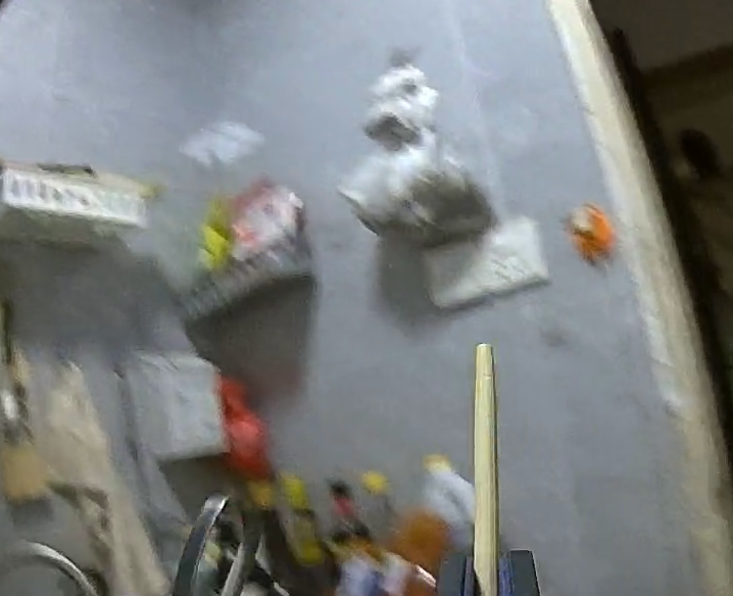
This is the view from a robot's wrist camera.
Query: nearer the camera? point (x=105, y=143) or point (x=21, y=580)
Result: Point (x=21, y=580).
Query: nearer the camera? point (x=211, y=22) or point (x=555, y=299)
Result: Point (x=555, y=299).
Query: nearer the camera? point (x=403, y=517) or point (x=624, y=443)
Result: Point (x=624, y=443).
Query: depth of point (x=274, y=523)
No need to be exact.
Result: 33 inches.
Query: Give the 3D distance separating point (x=274, y=523) and point (x=403, y=517). No need to be exact.
Result: 8 inches.
Query: how far apart point (x=105, y=143) and point (x=624, y=443)
No need to be exact.
Result: 39 inches.
Query: How much is the distance from point (x=211, y=22) to point (x=555, y=299)? No need to be exact.
Result: 41 inches.
